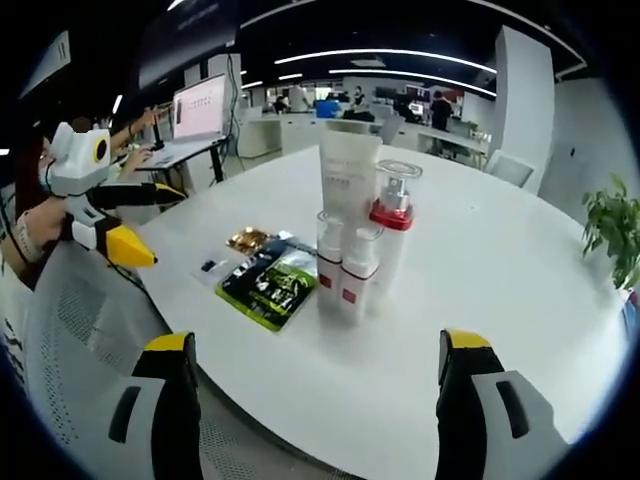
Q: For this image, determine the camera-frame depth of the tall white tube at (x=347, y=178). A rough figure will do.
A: 182 millimetres
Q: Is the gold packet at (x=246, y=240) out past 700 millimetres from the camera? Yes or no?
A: No
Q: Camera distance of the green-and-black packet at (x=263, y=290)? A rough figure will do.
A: 267 millimetres
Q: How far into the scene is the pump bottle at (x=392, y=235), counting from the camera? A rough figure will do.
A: 172 millimetres
